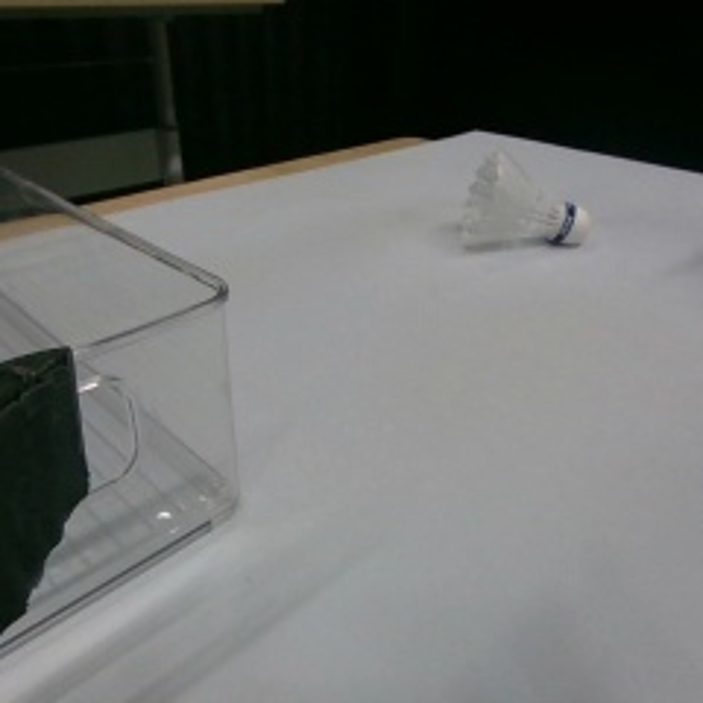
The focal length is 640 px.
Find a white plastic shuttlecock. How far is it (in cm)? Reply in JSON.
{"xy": [516, 212], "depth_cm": 39.6}
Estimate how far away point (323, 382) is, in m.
0.277
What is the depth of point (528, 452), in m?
0.237
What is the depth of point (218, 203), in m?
0.488
